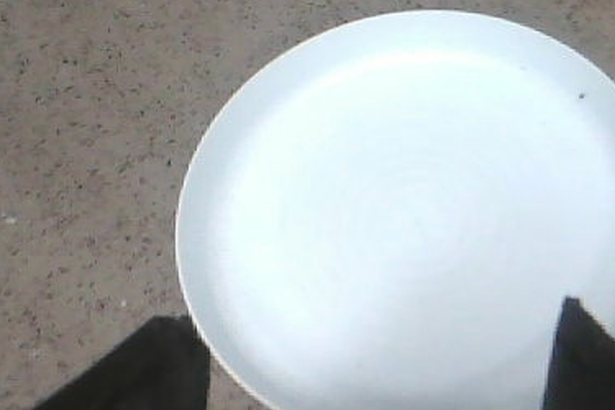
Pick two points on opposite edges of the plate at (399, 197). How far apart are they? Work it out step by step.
Physical size ≈ 18.3 cm
Edge pixels: (236, 382), (602, 73)
Size in pixels = √((602 − 236)² + (382 − 73)²) = 479 px
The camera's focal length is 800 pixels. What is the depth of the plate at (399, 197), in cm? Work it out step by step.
Distance from the camera = focal length × physical size ÷ size in pixels = 800 × 18.3 ÷ 479 = 30.6 cm
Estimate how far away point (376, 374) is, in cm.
28.8
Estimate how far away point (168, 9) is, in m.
0.392
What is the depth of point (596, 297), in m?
0.290
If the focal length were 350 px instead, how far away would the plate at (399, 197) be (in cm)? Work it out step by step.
Distance from the camera = focal length × physical size ÷ size in pixels = 350 × 18.3 ÷ 479 = 13.4 cm
